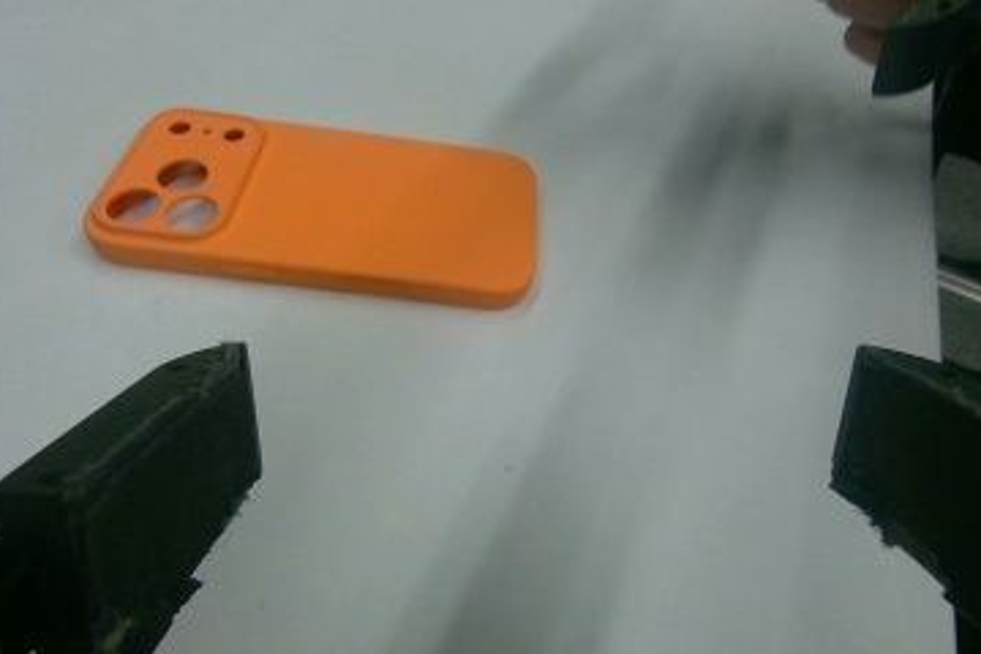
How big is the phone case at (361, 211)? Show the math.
Physical size ≈ 15.0 cm
Endpoints: (106, 180), (536, 233)
Apparent size = √((536 − 106)² + (233 − 180)²) = 433 px
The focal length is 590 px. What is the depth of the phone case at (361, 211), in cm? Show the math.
Depth = focal length × physical size / apparent size = 590 × 15.0 / 433 = 20.4 cm
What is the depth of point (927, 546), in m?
0.071
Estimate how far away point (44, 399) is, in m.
0.168
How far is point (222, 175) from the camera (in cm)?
21.0
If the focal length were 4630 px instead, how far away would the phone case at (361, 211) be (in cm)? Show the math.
Depth = focal length × physical size / apparent size = 4630 × 15.0 / 433 = 160.4 cm
